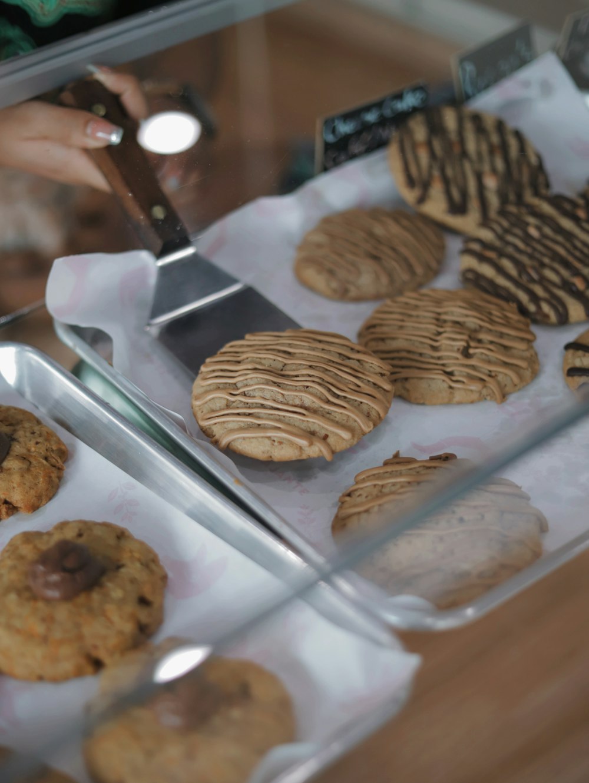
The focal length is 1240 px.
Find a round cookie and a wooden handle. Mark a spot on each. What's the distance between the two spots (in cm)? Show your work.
Round cookie: at (444, 535), depth ≈ 48.7 cm
Wooden handle: at (129, 171), depth ≈ 64.7 cm
Gap across the image ≈ 22.4 cm
Depth gap = 64.7 − 48.7 = 16.0 cm
Distance = √(gap across the image² + depth gap²) = √(22.4² + 16.0²) = 27.5 cm
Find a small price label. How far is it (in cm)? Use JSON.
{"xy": [364, 127], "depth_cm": 76.1}
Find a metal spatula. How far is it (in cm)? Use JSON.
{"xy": [182, 270], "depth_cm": 67.7}
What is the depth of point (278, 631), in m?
0.44
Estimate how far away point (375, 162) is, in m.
0.78
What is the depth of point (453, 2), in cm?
76.4
